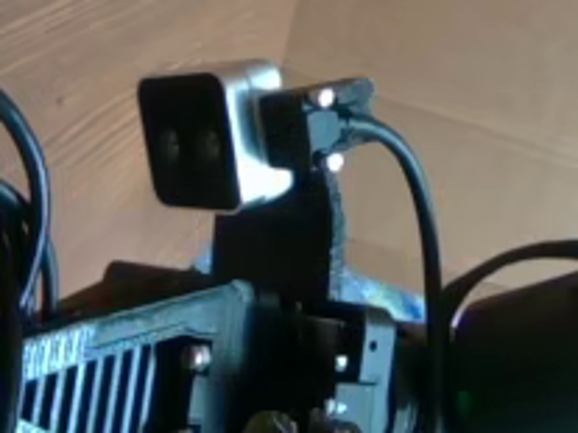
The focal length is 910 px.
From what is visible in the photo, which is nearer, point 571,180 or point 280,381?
point 280,381

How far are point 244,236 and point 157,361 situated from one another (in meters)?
0.057

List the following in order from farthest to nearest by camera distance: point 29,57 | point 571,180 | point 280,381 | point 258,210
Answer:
point 571,180 → point 29,57 → point 258,210 → point 280,381

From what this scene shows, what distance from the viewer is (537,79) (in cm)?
90.1

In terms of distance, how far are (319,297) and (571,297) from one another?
0.076 metres

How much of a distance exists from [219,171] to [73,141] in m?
0.319

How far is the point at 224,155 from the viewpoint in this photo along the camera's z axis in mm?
257

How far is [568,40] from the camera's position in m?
0.875

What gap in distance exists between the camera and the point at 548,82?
90.0cm

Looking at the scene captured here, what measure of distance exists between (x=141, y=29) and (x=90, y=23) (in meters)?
0.075

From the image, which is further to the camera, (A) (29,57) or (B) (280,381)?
(A) (29,57)

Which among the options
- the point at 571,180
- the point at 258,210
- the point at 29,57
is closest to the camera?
the point at 258,210

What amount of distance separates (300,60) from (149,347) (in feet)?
2.520

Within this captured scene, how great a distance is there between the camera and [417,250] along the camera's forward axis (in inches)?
39.74

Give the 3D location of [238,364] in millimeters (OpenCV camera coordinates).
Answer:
(-13, 38, 240)

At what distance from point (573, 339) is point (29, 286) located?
0.505 feet

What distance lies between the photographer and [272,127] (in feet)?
0.843

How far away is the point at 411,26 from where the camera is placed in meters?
0.917

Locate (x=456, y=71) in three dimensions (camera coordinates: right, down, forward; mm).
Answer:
(173, -150, 923)

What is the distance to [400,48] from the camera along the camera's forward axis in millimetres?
931

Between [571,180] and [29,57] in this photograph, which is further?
[571,180]

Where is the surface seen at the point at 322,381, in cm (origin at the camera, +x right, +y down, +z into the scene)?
(0.9, 4.2, 24.1)

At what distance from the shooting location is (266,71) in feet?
0.858
